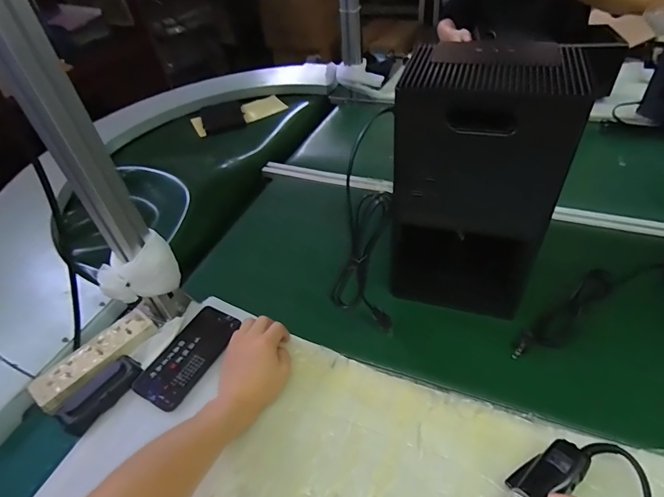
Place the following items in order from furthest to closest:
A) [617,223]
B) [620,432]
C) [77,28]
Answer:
1. [77,28]
2. [617,223]
3. [620,432]

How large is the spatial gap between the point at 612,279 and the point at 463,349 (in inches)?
10.03

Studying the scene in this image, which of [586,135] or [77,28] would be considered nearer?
[586,135]

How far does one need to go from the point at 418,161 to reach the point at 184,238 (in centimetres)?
52.5

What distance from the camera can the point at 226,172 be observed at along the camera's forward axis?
3.070 feet

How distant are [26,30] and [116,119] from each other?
939mm

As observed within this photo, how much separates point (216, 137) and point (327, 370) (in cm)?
83.3

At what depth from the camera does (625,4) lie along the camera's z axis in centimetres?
109.2

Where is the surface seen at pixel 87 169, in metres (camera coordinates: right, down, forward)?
(-0.275, -0.089, 0.448)

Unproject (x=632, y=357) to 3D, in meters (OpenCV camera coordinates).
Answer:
(0.439, 0.159, 0.584)

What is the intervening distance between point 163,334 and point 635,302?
71.9 cm

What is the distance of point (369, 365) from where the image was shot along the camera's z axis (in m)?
0.563

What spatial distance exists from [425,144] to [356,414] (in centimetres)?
33.9

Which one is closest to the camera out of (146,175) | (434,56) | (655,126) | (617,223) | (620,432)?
(434,56)

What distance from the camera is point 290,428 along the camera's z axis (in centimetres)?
49.5

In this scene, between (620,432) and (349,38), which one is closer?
(620,432)

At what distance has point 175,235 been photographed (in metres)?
0.793

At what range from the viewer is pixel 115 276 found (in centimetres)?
54.4

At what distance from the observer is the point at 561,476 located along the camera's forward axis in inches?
15.81

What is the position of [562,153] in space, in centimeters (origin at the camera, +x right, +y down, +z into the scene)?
(23.8, -9.8, 41.3)

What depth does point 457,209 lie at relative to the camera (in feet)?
1.577

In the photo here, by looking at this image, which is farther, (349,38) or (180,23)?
(180,23)

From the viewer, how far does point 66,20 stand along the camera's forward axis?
169.9 centimetres
